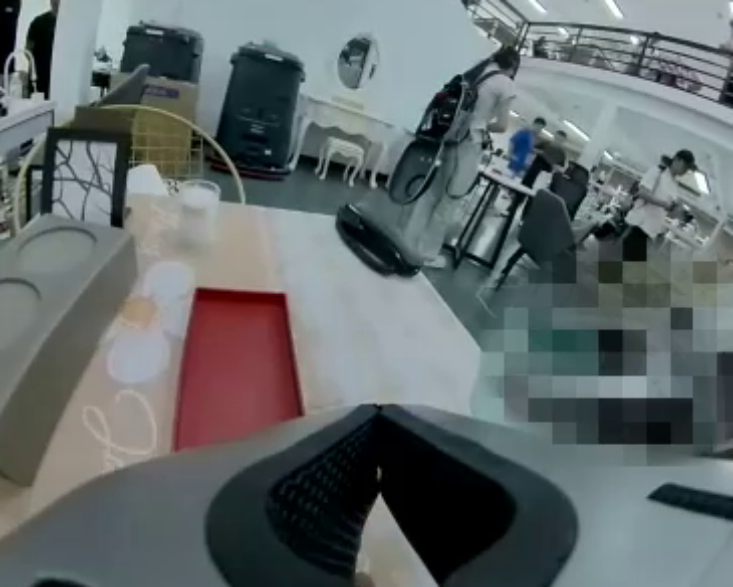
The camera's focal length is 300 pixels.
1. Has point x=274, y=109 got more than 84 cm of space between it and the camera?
yes
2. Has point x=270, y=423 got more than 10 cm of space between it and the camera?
yes
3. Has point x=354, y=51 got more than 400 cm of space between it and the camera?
no
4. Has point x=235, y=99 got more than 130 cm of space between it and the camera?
yes
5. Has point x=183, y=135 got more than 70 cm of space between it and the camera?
yes
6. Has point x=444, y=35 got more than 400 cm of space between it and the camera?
no
